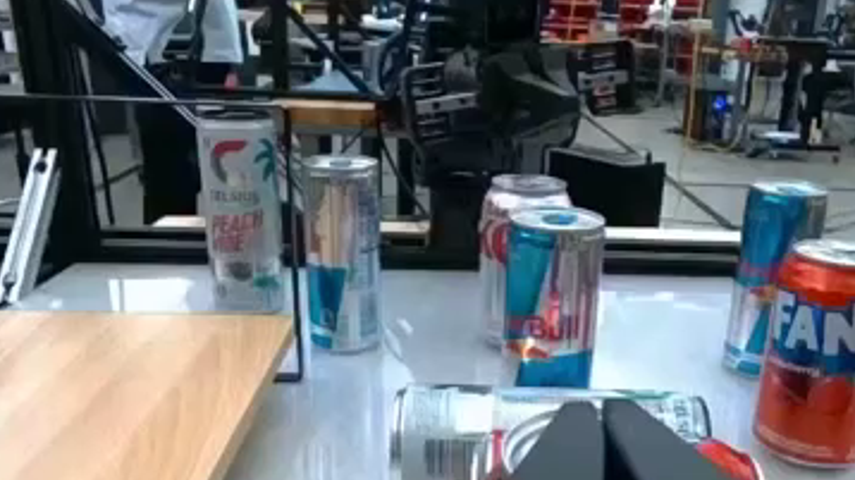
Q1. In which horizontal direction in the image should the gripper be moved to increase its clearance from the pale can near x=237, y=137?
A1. right

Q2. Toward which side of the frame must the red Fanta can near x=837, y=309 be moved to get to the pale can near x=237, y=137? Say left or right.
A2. left

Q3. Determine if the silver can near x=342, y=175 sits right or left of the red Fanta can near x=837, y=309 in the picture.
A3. left

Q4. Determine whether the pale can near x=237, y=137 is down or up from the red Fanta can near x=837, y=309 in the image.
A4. up

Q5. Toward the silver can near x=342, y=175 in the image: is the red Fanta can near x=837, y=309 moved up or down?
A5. up

